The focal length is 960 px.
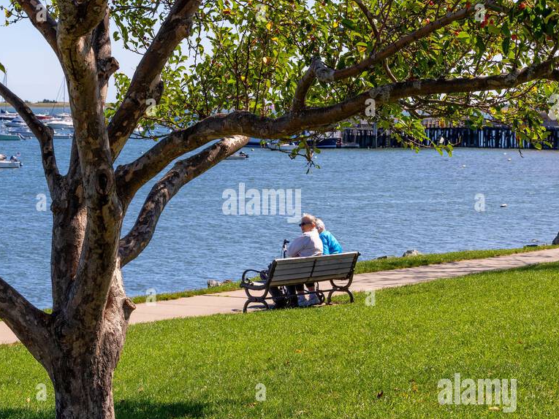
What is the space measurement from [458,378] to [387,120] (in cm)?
254

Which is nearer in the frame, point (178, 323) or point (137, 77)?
point (137, 77)

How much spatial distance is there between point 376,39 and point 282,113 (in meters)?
2.25

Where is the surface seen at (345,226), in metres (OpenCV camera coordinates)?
(3.18, 0.83, 45.94)

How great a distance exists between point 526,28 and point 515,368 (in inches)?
175

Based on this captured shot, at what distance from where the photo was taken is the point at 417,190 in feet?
247

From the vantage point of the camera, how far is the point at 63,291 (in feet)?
23.5

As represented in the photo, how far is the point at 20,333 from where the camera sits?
6.89 m

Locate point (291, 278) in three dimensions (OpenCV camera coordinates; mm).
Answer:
(191, 1067, 14770)

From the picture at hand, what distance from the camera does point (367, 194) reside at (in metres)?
70.4

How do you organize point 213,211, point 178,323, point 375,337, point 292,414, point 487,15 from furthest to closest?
point 213,211 → point 178,323 → point 375,337 → point 292,414 → point 487,15

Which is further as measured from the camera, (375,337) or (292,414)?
(375,337)

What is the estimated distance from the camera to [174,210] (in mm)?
57851

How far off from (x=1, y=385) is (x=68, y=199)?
3852 mm

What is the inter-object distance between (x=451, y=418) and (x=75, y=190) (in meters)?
3.48

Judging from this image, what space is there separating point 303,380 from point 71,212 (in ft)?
10.9

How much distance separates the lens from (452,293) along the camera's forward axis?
15.5 metres

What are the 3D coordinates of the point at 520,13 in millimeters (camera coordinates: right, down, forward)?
(1452, -1181, 5838)

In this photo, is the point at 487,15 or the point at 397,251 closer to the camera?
the point at 487,15

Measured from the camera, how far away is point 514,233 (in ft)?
130

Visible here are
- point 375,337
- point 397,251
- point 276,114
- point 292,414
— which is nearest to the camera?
point 292,414

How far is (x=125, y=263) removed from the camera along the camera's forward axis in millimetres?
7586

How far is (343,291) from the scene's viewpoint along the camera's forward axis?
15794 millimetres
